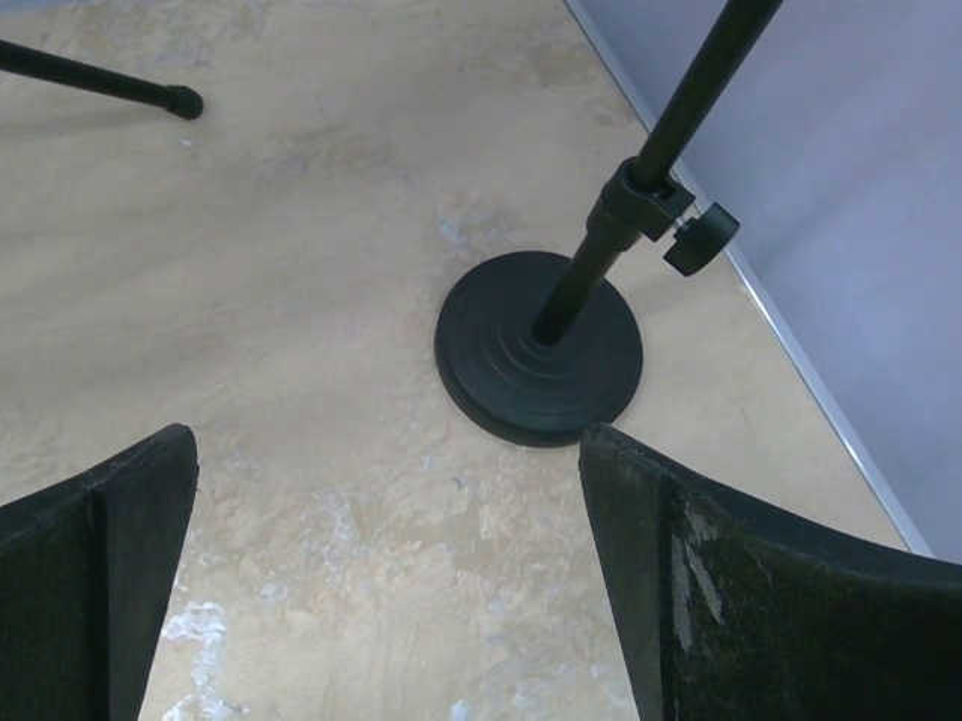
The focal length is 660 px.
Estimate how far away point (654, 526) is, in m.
0.11
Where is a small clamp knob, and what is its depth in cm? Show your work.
Pixel: (708, 232)
Edges: (674, 265), (727, 212)
Apparent size = sqrt((727 - 674)^2 + (265 - 212)^2) = 75 px
Actual size: about 2.4 cm
Distance from the camera = focal length * actual size / apparent size = 660 * 2.4 / 75 = 21.1 cm
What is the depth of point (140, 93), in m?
0.36
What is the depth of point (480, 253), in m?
0.38
